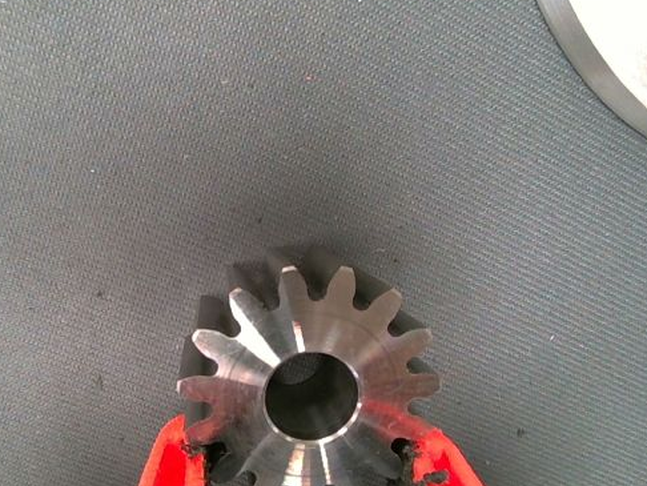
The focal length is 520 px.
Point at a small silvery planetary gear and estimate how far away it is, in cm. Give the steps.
Location: (310, 389)
Opposite edges: (227, 468), (401, 298)
Size in pixels = √((401 - 227)² + (468 - 298)²) = 243 px
Real size ≈ 3.9 cm
Distance = focal length × real size / size in pixels = 520 × 3.9 / 243 = 8.3 cm
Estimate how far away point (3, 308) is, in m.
0.096
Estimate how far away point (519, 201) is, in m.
0.101
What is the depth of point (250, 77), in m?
0.092
